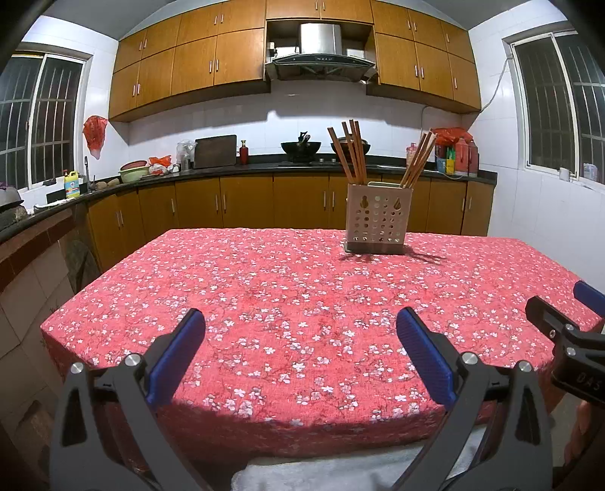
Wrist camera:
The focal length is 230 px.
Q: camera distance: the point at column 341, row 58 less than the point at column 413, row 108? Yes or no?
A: Yes
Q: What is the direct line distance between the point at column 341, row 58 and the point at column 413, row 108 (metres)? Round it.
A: 0.9
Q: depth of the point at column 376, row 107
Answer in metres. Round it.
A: 1.8
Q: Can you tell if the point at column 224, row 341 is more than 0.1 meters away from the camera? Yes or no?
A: Yes
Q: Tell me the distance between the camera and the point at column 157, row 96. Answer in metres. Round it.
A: 1.4
